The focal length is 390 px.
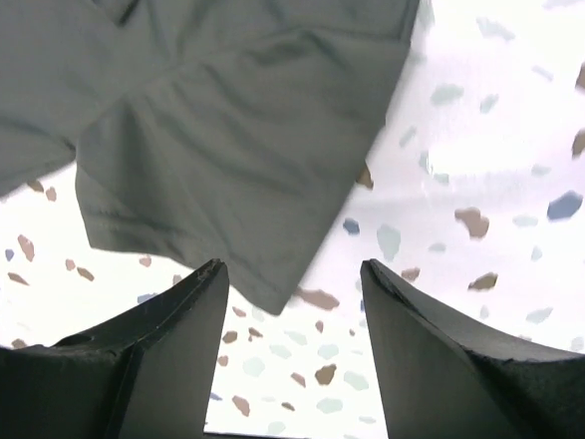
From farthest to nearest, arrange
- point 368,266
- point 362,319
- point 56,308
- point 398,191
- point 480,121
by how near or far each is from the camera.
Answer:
point 56,308, point 362,319, point 398,191, point 480,121, point 368,266

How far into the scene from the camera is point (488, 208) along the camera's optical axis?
0.630 feet

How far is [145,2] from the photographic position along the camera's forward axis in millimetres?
191

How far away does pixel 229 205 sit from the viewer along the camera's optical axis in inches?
8.80

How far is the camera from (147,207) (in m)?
0.236

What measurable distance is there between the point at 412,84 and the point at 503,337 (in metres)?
0.133

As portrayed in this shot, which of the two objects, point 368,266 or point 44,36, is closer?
point 368,266

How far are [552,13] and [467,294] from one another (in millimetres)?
137

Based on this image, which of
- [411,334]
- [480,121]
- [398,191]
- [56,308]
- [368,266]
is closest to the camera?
[411,334]

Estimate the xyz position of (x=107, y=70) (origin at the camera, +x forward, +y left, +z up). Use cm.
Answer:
(20.9, 9.9, 7.9)

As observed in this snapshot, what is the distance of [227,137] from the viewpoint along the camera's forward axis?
0.208m

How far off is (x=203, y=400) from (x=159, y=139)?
150 mm

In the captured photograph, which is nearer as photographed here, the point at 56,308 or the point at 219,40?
the point at 219,40

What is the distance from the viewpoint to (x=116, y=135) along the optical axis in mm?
222

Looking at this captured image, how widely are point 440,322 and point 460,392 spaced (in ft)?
0.083

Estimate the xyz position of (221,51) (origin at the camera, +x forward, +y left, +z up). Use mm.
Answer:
(191, 35, 82)

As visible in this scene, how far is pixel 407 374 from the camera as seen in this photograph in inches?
3.59

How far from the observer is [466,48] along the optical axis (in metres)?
0.168

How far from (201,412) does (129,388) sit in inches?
2.11

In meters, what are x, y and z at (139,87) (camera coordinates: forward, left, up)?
(0.208, 0.082, 0.070)

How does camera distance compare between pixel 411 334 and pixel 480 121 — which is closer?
pixel 411 334

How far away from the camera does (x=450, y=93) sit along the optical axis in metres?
0.176

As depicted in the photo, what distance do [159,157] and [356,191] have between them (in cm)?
11.1
